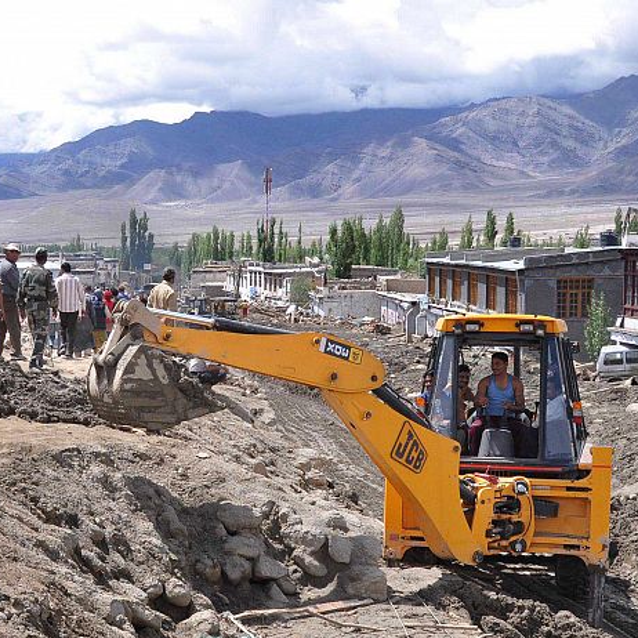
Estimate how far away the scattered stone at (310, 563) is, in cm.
1153.1
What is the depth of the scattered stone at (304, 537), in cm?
1171.9
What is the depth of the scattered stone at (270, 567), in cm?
1121.1
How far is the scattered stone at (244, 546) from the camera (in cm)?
1133.6
